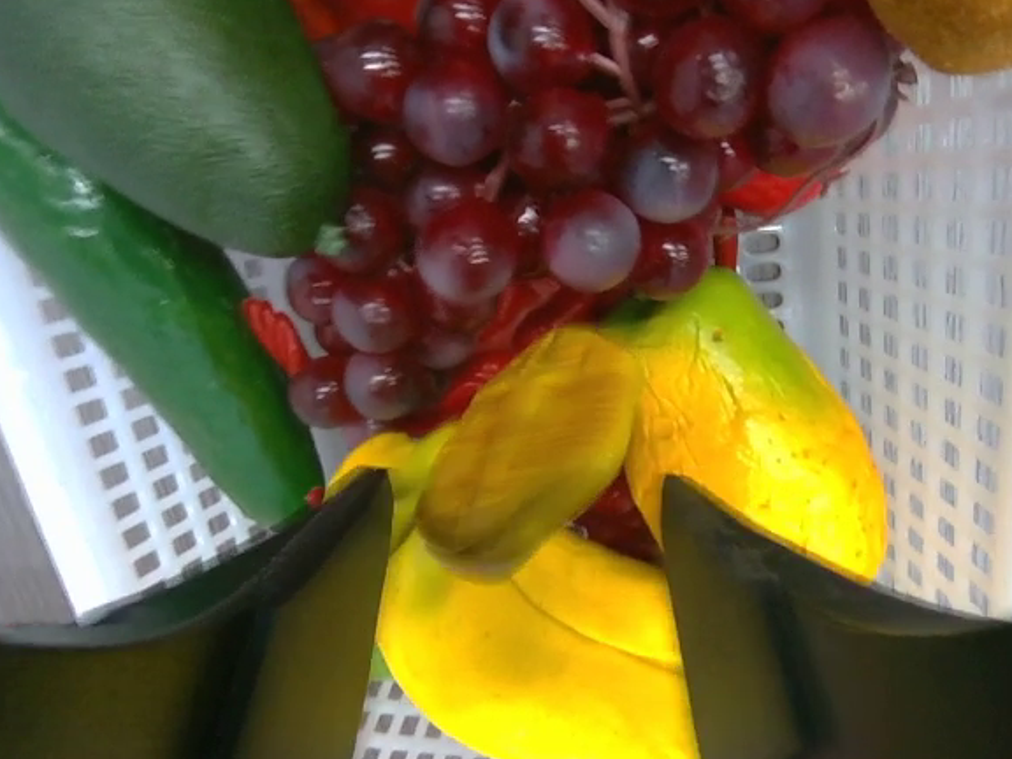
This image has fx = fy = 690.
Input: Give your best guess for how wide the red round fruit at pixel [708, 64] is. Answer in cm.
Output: Looks like 1.9 cm.
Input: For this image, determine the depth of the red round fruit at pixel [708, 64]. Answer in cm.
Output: Roughly 11.7 cm from the viewpoint.
